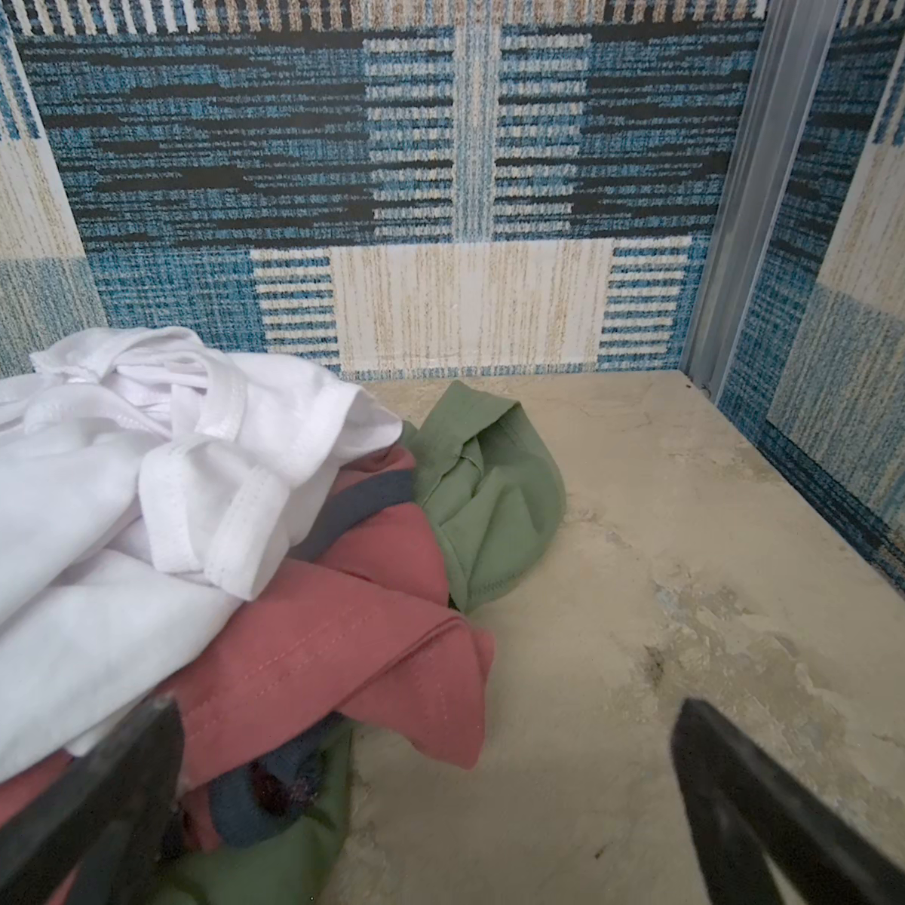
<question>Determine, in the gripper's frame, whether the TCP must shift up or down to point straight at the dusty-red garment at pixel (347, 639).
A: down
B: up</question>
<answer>A: down</answer>
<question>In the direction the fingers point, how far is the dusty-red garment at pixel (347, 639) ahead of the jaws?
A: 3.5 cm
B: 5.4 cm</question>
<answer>B: 5.4 cm</answer>
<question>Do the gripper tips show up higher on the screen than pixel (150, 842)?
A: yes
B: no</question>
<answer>A: yes</answer>
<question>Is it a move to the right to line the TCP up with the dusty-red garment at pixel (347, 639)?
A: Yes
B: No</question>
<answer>B: No</answer>
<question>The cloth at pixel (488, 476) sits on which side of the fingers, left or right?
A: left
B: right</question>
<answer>B: right</answer>
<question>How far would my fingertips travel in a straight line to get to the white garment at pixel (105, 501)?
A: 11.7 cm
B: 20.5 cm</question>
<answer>A: 11.7 cm</answer>
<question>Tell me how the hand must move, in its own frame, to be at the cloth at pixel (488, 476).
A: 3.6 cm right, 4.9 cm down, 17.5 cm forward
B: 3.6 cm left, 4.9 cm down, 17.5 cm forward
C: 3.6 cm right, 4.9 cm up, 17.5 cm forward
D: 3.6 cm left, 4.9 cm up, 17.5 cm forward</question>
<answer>A: 3.6 cm right, 4.9 cm down, 17.5 cm forward</answer>
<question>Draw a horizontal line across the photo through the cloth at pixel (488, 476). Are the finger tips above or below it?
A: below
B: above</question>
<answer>A: below</answer>
